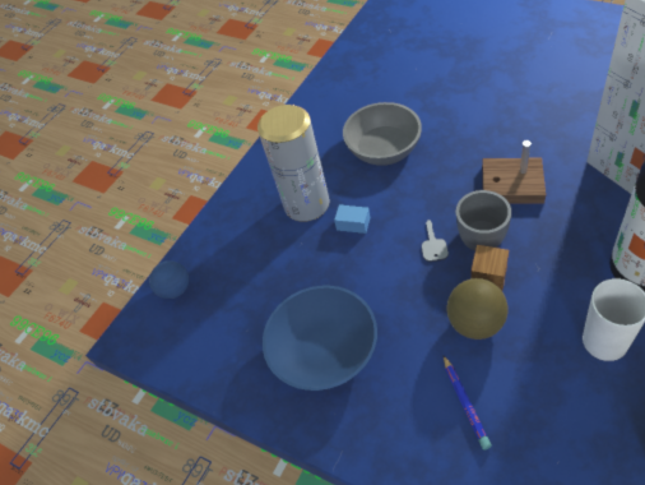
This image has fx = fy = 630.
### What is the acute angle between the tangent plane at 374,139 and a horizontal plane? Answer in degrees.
0°

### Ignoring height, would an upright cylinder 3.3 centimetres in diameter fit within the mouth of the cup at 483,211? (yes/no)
yes

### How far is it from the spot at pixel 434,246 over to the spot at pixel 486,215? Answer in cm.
6.8 centimetres

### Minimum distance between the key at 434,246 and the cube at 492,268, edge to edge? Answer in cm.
3.1 centimetres

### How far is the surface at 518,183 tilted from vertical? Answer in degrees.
90°

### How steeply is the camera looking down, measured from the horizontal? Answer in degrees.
52°

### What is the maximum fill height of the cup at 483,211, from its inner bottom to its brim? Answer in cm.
4.0 centimetres

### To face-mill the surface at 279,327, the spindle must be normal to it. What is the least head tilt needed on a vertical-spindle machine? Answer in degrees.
55°

